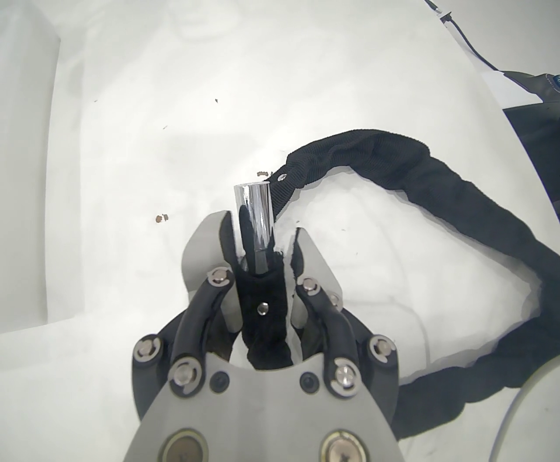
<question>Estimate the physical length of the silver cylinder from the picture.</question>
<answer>1.9 inches</answer>
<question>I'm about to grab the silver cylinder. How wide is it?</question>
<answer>0.7 inches</answer>
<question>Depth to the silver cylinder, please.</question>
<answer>4.4 inches</answer>
